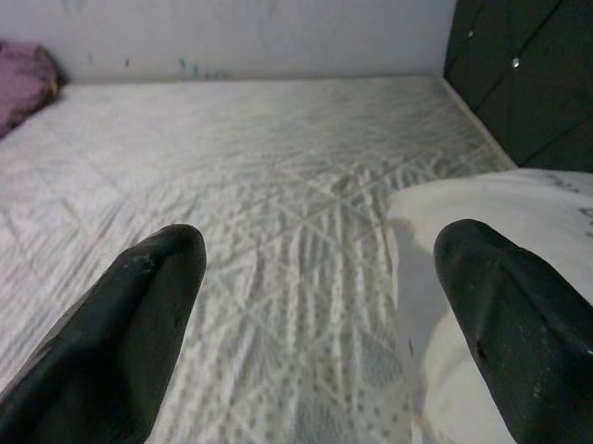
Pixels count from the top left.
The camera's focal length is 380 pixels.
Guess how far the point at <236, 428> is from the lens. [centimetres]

39.8 cm

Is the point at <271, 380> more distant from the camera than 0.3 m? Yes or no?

yes

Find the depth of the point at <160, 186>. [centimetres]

76.1 cm

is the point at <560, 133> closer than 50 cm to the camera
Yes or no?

no

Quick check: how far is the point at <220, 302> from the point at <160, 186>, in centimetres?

34.1 cm

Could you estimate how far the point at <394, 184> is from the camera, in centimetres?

73.9 cm

